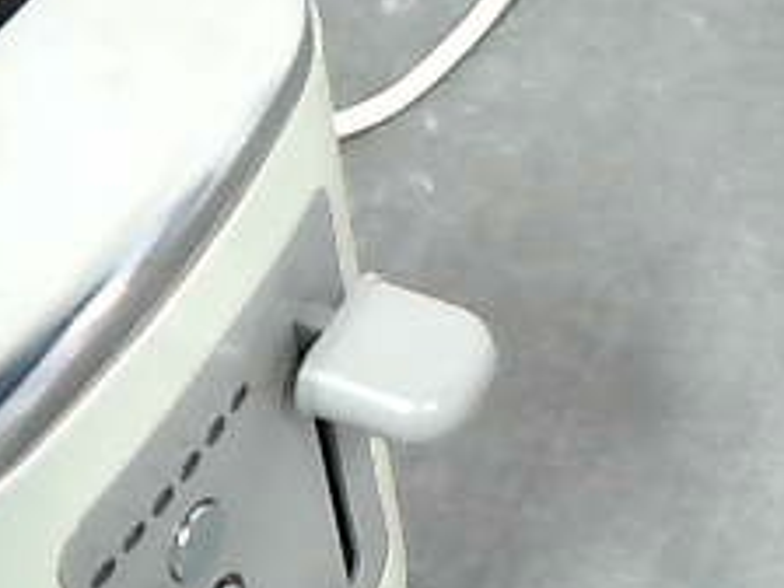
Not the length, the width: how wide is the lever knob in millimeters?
30
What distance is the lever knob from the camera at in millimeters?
267
